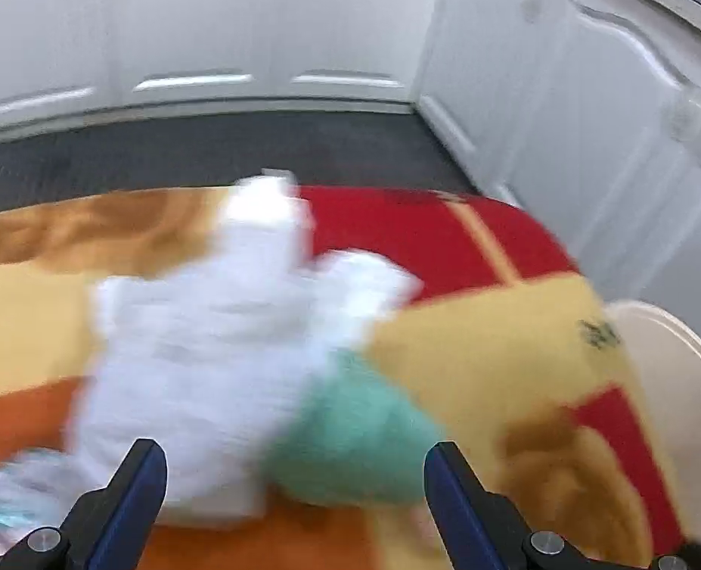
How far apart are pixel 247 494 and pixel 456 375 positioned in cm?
12.1

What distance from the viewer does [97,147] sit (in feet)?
3.631

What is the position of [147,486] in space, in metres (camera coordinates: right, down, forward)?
(-0.043, 0.043, 0.087)

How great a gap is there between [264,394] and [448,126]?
4.263 ft

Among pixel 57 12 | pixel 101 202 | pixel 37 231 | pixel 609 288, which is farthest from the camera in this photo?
pixel 57 12

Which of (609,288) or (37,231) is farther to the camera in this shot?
(609,288)

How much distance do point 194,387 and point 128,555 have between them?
74 millimetres

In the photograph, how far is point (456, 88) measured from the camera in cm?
122.8

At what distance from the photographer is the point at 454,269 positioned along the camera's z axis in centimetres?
27.6

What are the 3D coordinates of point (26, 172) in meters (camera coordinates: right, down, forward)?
(-0.843, -0.329, 1.000)

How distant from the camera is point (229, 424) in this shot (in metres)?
0.138

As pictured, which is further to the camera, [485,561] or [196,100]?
[196,100]

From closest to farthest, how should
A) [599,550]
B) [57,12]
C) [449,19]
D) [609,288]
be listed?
1. [599,550]
2. [609,288]
3. [57,12]
4. [449,19]

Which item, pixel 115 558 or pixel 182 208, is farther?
pixel 182 208

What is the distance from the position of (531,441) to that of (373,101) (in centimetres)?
139.1

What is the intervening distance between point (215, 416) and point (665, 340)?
1.578 ft

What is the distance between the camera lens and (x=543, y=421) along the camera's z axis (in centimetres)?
21.9

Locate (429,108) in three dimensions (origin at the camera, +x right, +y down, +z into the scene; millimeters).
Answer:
(257, -553, 1380)

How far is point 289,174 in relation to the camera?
3.808 feet

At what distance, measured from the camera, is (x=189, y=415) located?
0.451 feet

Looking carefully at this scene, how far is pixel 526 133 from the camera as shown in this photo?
0.985 m

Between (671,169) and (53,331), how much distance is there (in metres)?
0.846

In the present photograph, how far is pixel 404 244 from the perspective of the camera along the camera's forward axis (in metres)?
0.280
